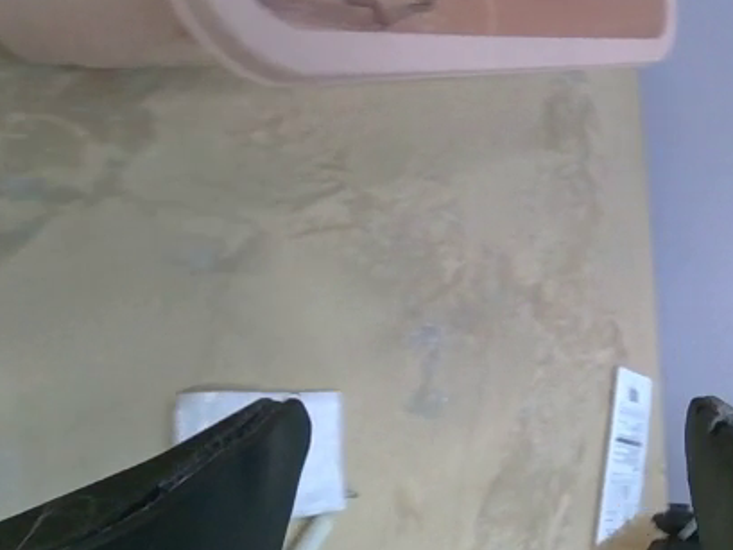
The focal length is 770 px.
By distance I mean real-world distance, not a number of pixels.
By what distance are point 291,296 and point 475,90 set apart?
0.20 meters

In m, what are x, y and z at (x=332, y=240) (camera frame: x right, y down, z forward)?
(-0.015, -0.017, 0.404)

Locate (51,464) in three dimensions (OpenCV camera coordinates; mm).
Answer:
(-111, 69, 305)

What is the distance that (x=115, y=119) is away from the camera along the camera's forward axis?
1.058 feet

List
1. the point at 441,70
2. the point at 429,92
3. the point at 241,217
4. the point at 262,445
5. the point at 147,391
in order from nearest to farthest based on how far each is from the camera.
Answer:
the point at 262,445
the point at 441,70
the point at 147,391
the point at 241,217
the point at 429,92

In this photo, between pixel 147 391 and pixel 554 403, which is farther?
pixel 554 403

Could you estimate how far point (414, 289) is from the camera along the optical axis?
45.1 cm

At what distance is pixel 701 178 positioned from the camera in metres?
0.67

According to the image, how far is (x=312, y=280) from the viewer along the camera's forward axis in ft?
1.30

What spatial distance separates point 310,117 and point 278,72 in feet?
0.66

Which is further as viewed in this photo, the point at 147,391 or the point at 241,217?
the point at 241,217

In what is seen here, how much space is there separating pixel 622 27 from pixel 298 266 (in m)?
0.20

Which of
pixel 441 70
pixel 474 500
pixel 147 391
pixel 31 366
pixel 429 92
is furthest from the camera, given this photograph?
pixel 474 500

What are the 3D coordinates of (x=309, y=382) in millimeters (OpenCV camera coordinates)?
(-26, 53, 392)

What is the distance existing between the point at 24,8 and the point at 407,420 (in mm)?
278

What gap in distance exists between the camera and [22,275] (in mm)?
299

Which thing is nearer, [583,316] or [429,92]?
[429,92]

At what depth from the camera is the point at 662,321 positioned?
722 millimetres

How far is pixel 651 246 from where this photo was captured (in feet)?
2.32

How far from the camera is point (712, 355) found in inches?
27.31

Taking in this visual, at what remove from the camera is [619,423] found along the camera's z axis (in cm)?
64.8

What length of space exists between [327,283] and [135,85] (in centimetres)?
12.9

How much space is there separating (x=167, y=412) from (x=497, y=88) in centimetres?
30.1
